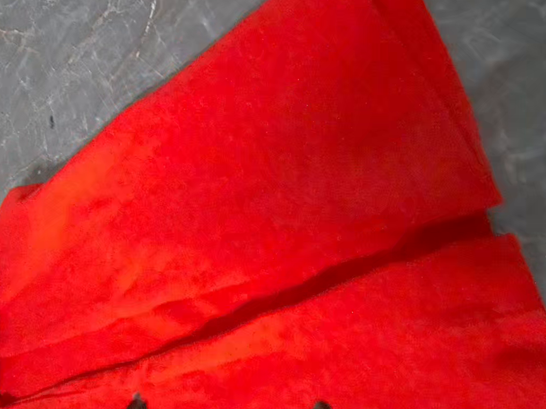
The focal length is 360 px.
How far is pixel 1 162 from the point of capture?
0.924ft

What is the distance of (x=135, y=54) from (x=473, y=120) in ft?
0.615

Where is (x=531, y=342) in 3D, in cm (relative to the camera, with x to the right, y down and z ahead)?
(8.9, 4.5, 13.7)

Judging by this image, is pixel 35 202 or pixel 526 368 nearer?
pixel 526 368

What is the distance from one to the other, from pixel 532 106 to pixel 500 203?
0.110 feet

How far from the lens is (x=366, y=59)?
0.159 metres

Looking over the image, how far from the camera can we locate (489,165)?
0.478 ft

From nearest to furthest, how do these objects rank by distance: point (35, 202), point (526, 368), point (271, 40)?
point (526, 368), point (271, 40), point (35, 202)

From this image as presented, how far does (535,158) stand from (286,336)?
11.7cm

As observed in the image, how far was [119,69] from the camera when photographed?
22.6 cm

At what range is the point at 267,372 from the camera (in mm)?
176

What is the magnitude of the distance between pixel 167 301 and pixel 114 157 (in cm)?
8.7

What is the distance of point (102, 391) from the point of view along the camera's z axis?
216 millimetres

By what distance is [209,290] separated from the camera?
0.613ft

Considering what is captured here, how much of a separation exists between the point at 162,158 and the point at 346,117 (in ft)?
0.330

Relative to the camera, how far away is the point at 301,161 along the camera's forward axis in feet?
0.555

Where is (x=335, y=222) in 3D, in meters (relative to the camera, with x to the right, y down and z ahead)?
(0.026, 0.007, 0.163)

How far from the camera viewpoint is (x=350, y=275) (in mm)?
162

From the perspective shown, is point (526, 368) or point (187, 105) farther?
point (187, 105)

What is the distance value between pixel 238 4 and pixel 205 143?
2.77 inches

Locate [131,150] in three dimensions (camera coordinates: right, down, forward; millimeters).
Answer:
(-84, -30, 205)

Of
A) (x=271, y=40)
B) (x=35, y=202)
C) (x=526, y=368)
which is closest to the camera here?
(x=526, y=368)

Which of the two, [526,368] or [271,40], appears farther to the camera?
[271,40]
